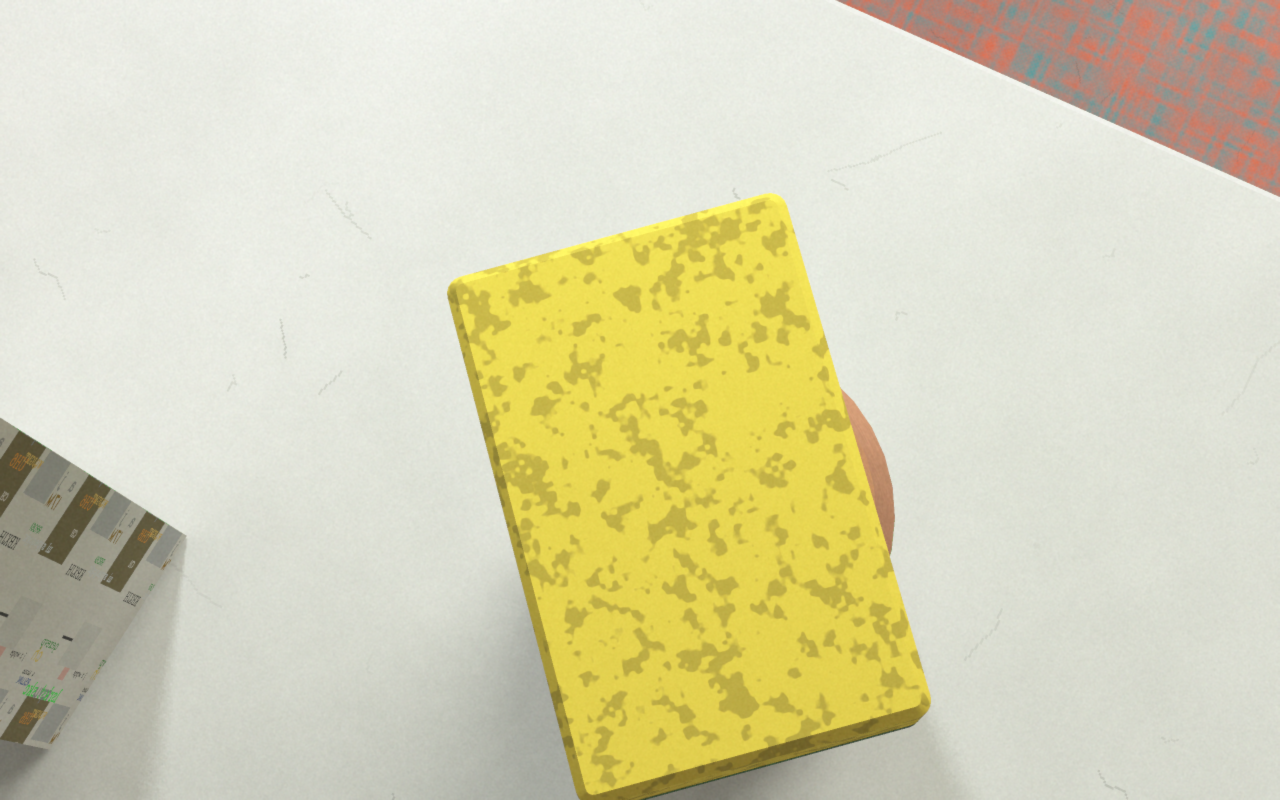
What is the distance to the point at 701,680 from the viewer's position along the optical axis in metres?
0.449

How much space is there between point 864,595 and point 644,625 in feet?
0.136

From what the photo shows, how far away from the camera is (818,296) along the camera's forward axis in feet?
2.106

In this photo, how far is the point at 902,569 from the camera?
62.6cm

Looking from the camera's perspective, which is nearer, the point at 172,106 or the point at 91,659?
the point at 91,659

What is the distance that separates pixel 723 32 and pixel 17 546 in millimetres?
245

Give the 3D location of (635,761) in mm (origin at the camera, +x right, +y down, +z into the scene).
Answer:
(-1, 67, 446)

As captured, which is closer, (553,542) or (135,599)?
(553,542)

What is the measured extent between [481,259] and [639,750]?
0.230 metres

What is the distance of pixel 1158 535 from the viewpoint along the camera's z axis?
62.5cm

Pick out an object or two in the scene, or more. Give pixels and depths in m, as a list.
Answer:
- sponge [686, 502]: 0.456 m

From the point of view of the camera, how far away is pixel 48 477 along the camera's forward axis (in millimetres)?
520

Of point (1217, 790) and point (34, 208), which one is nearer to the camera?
point (1217, 790)

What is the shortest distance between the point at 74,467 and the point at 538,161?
0.573 feet

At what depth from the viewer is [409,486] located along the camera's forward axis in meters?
0.637

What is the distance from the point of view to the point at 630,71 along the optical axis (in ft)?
2.155

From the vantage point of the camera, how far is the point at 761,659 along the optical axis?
0.449 m

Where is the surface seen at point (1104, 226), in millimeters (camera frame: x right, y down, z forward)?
(124, -46, 642)
